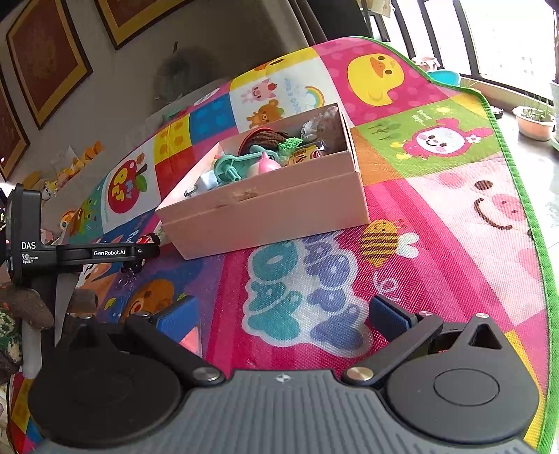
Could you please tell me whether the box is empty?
No, it isn't.
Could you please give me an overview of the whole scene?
An open pale pink box filled with assorted colorful items sits on a bright mat decorated with cartoon animals and shapes. Black gripper parts with blue pads are visible at the bottom, and another dark mechanical device is at the left. Framed panels and a bright area with a potted plant can be seen in the background.
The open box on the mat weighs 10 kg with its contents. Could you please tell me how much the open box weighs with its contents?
The open box weighs 10 kg with its contents.
Camera distance of the surface at column 154, row 68 in centimetres?
104.6
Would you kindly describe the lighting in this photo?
The scene is brightly lit, with strong light coming in from the upper right.
